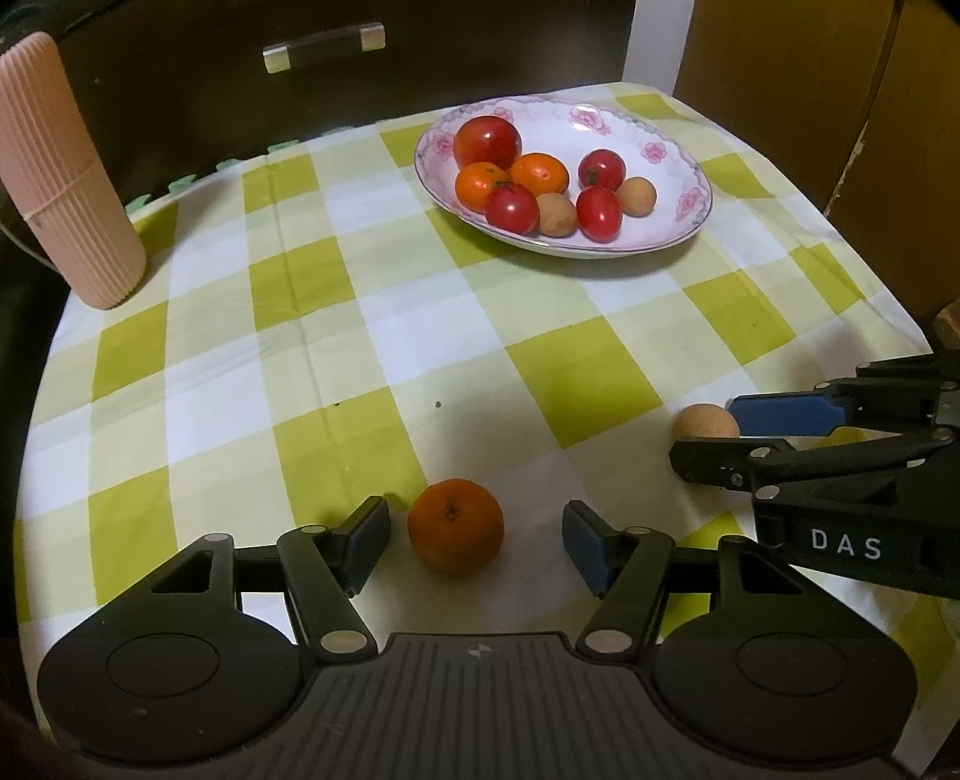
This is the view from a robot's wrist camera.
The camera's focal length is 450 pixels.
Prompt: How wide do my fingers need to spread to hold the small mandarin, in centimetres?
Response: 3.2 cm

Prompt: Is the small mandarin or is the green-and-white checked tablecloth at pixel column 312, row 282 the farther one from the camera?
Response: the green-and-white checked tablecloth

